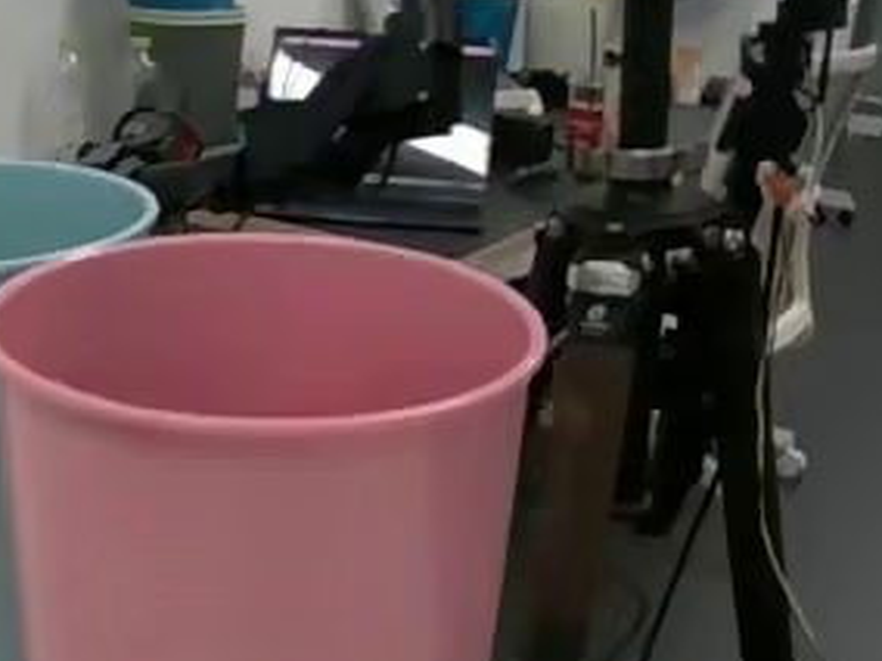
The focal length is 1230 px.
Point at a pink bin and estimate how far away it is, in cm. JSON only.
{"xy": [259, 560], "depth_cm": 30.2}
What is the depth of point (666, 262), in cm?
80.0
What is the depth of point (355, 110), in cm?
62.7
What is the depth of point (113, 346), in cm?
41.4
